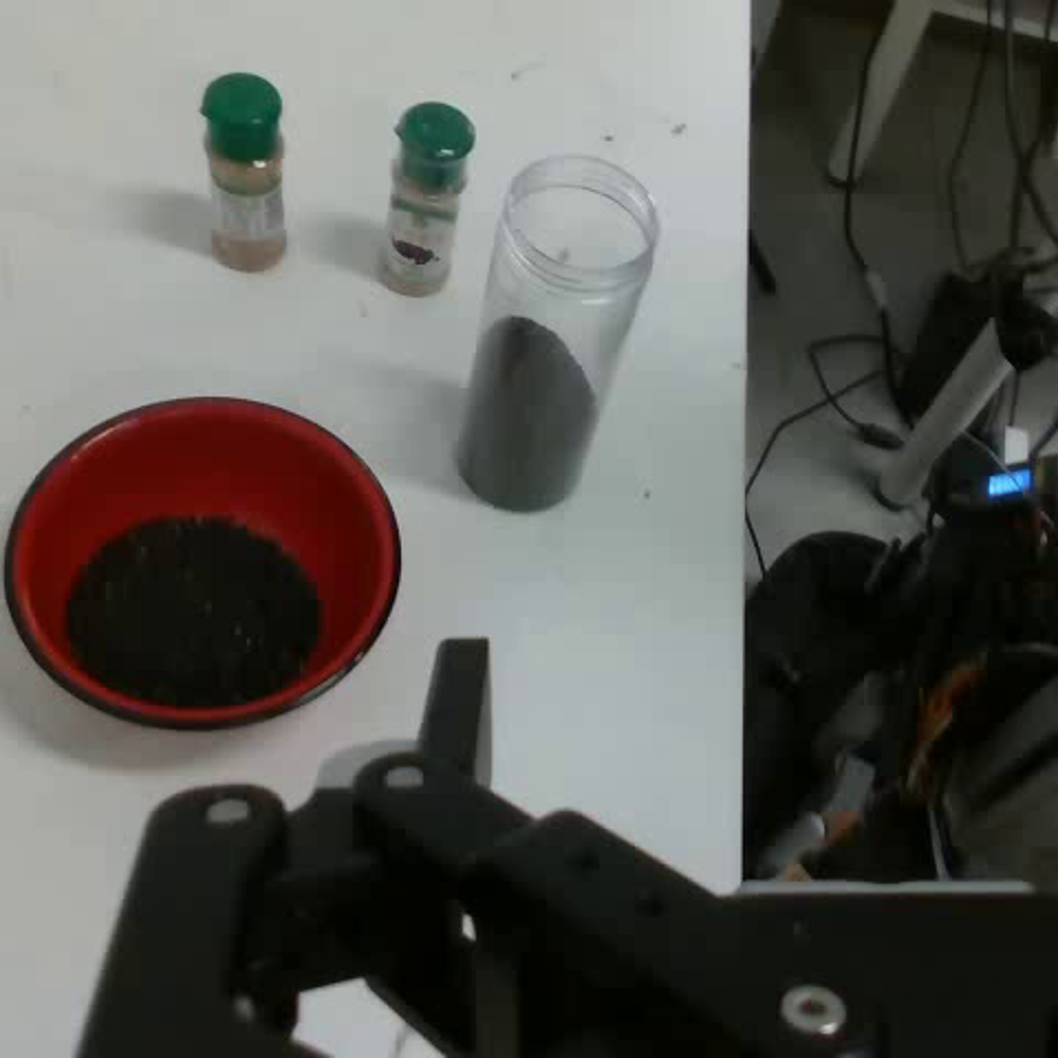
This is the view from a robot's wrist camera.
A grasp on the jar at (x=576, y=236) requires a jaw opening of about 60 mm.
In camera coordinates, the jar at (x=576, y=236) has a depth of 527 mm.
